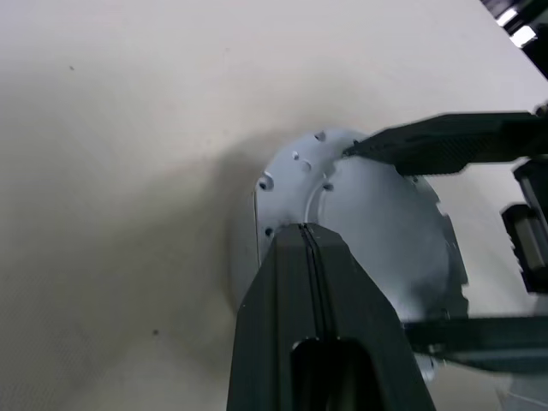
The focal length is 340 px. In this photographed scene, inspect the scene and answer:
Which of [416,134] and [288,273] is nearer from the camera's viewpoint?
[288,273]

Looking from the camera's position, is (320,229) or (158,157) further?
(158,157)

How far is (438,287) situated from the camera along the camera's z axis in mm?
121

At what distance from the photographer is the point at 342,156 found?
0.423 ft

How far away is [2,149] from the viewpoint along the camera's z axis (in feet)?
0.346

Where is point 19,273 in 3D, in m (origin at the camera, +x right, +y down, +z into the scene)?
(-0.073, 0.019, 0.096)

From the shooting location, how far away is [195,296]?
0.118 metres

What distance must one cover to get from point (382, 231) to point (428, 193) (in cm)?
3.6

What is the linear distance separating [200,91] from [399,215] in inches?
3.99

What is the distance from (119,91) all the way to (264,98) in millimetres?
68

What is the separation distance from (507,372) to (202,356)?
3.64 inches

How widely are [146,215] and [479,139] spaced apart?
0.123m

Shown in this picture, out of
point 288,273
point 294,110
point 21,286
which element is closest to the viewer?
point 288,273

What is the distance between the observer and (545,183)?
0.408ft

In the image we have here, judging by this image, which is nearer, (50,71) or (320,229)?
(320,229)

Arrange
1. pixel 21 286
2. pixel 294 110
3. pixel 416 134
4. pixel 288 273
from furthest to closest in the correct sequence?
1. pixel 294 110
2. pixel 416 134
3. pixel 21 286
4. pixel 288 273

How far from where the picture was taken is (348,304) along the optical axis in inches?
2.41

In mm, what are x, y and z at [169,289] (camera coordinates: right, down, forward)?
(-35, 28, 115)

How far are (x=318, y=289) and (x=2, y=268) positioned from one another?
0.090m

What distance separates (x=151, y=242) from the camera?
0.386 ft

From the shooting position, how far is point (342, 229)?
0.367 feet

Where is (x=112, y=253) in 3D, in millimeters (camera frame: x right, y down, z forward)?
(-53, 15, 110)

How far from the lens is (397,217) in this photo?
0.125 metres
